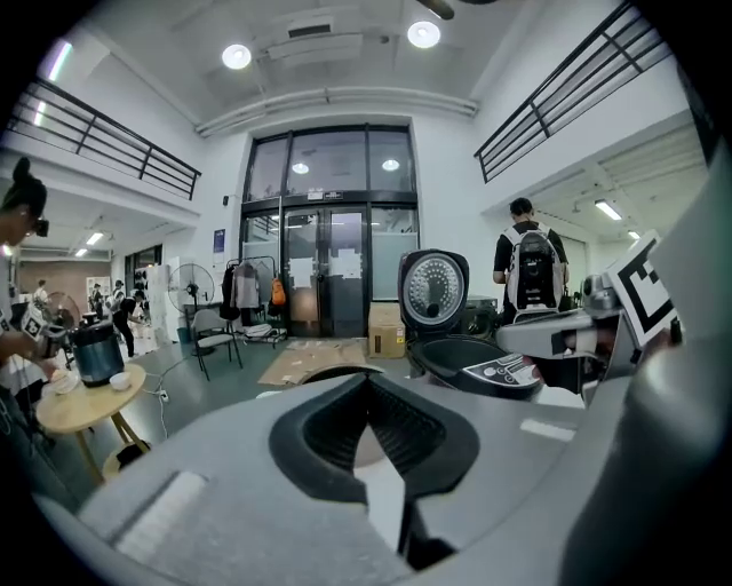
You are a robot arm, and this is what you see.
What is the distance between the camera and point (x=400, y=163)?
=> 294.7 cm.
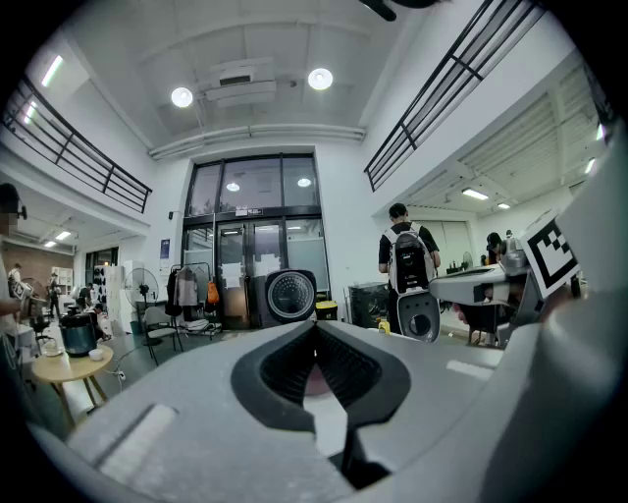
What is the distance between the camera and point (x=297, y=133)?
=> 328.1 cm.
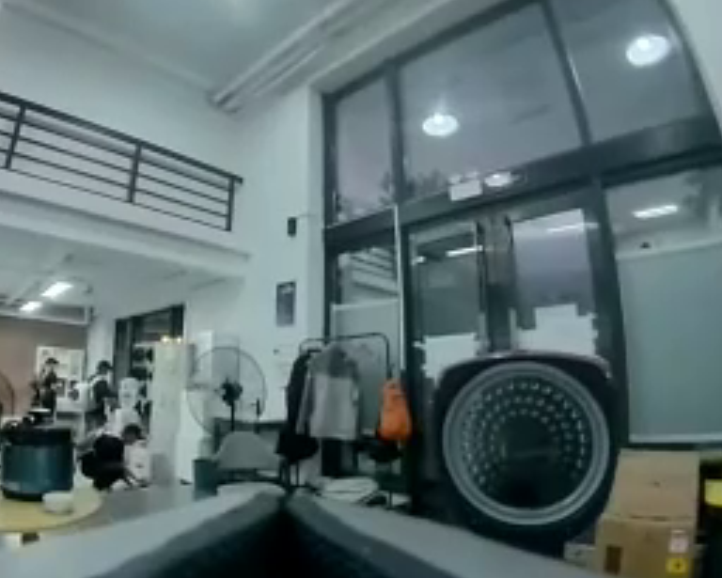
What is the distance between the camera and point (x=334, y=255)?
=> 437.9 cm.
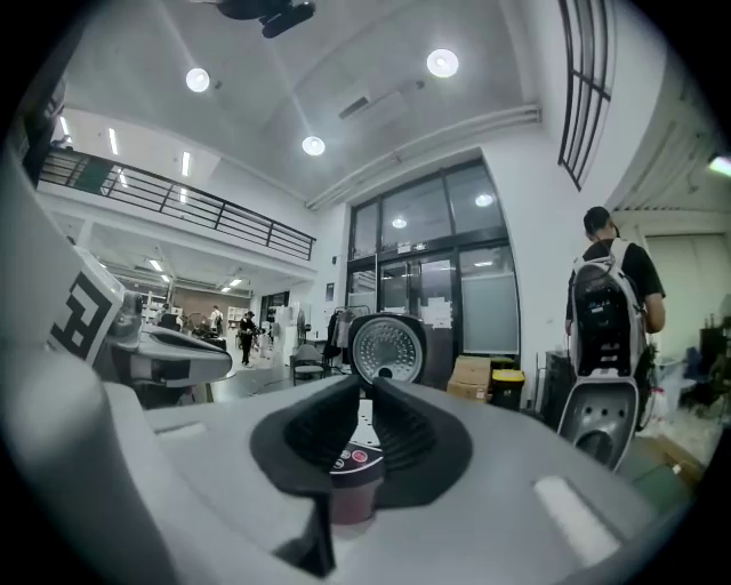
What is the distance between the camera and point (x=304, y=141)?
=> 282.3 cm.
